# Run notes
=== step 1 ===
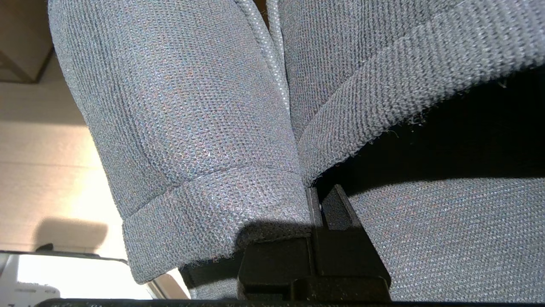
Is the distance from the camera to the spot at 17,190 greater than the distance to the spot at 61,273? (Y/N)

Y

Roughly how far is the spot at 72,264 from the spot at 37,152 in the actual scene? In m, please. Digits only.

0.496

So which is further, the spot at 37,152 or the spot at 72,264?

spot at 37,152

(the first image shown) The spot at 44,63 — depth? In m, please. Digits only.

0.813

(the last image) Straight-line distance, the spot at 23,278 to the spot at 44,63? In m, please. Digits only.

0.699

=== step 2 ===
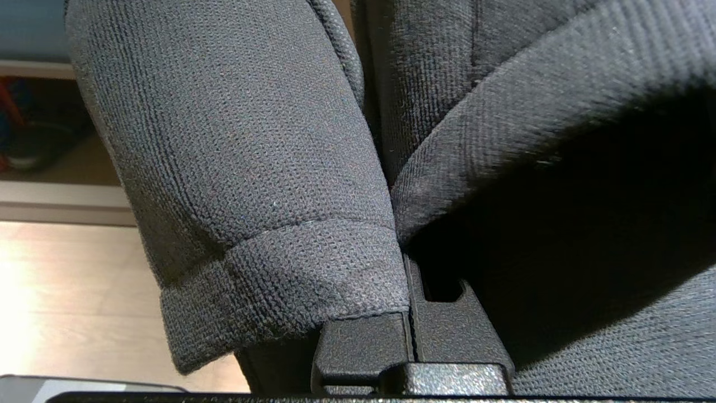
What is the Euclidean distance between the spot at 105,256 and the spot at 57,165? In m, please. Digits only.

0.325

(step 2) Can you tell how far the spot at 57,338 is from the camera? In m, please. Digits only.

0.735

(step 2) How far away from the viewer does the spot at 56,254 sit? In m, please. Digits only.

0.873

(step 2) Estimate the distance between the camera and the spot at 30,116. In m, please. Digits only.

1.005

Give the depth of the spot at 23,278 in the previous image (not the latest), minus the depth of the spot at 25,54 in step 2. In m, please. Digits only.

-0.275

